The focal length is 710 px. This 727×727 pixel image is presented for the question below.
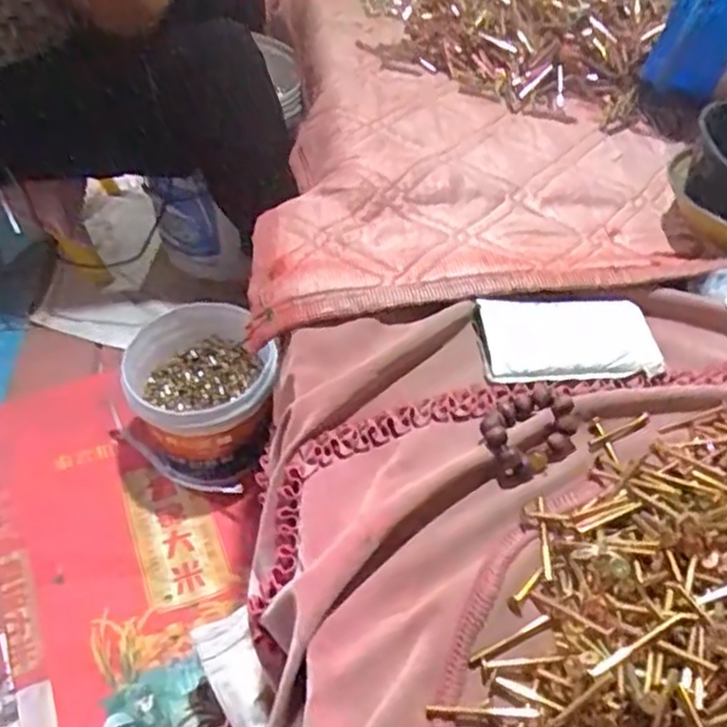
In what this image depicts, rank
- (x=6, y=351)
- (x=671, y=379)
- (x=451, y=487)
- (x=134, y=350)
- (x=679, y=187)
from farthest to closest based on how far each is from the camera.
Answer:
(x=6, y=351) > (x=134, y=350) > (x=679, y=187) > (x=671, y=379) > (x=451, y=487)

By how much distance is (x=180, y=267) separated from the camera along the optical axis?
1.26m

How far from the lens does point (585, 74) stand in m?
1.00

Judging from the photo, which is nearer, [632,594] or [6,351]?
[632,594]

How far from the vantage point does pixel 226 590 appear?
95.3cm

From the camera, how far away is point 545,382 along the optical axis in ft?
2.03

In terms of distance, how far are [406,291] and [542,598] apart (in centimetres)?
30.5

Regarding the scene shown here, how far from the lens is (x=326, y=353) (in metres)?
0.63

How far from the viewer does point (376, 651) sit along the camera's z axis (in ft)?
1.52

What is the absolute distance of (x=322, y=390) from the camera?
59.1 centimetres

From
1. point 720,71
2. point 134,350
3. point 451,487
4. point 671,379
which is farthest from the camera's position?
point 134,350

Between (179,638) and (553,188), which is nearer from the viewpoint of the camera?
(553,188)

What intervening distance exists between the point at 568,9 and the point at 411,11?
27.6 centimetres

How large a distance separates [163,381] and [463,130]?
56.5 cm

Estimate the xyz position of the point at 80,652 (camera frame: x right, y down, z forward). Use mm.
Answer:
(-355, 362, 896)

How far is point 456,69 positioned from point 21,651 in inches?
38.41

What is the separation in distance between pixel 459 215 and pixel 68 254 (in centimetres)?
70.2

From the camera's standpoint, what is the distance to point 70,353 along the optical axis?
3.835 feet

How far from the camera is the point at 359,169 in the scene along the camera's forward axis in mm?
780

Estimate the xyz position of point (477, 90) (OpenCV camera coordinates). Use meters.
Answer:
(0.160, -0.384, 0.991)

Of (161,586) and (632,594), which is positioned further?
(161,586)

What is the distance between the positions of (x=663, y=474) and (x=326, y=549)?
257 millimetres

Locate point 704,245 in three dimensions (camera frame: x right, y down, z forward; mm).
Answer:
(368, -127, 758)
